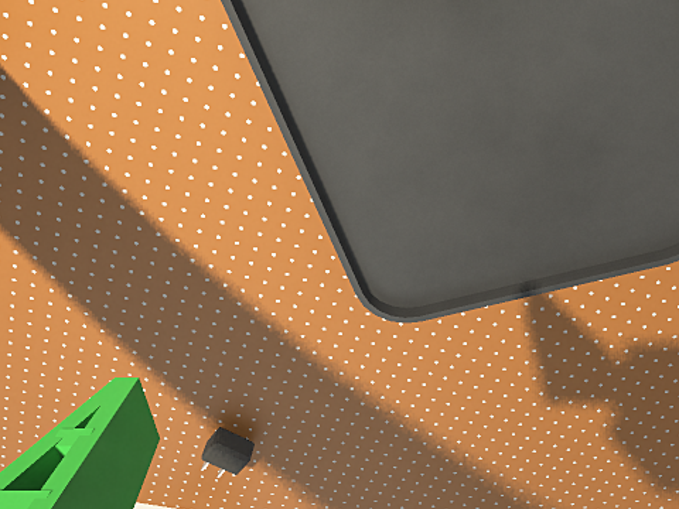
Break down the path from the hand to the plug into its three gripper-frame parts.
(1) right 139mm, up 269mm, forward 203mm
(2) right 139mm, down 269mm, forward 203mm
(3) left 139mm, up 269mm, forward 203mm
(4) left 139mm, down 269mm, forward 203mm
4
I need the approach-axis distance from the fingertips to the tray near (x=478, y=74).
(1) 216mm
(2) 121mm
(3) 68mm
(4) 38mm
1
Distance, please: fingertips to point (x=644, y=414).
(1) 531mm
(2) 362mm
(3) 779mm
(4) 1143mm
2
